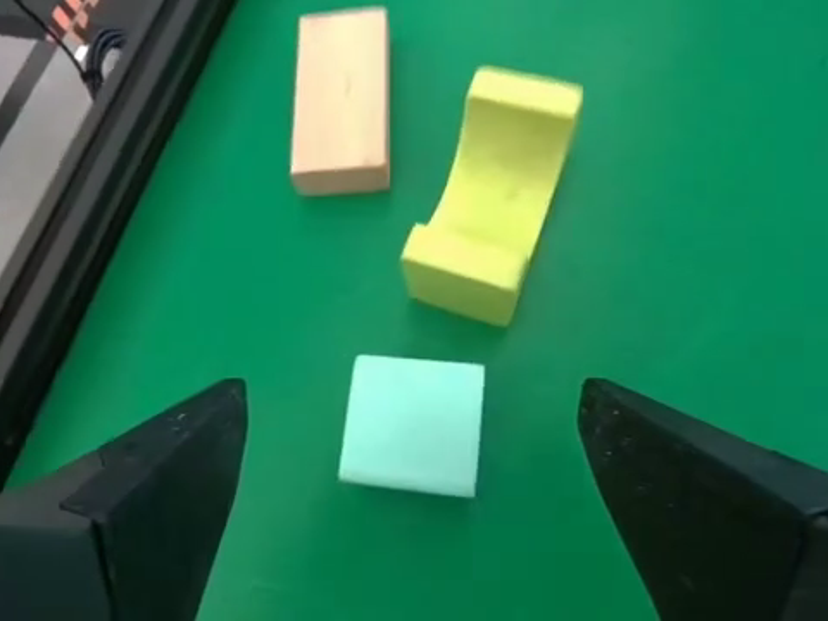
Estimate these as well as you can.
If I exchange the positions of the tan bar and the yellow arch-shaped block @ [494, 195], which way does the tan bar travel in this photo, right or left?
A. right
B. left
A
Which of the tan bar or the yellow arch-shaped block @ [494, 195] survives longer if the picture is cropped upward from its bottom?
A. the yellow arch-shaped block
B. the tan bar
B
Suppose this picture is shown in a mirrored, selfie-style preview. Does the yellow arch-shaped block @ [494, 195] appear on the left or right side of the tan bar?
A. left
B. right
A
